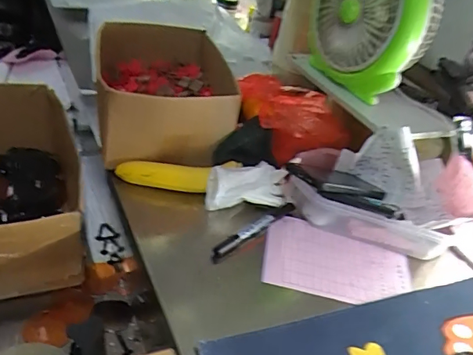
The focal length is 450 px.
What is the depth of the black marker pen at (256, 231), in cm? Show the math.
Edge pixels: (211, 258), (292, 203)
Actual size across the view ~ 14.1 cm
Size in the image = sqrt((292 - 211)**2 + (258 - 203)**2) = 98 px
Depth = focal length * actual size / size in the image = 450 * 14.1 / 98 = 64.7 cm
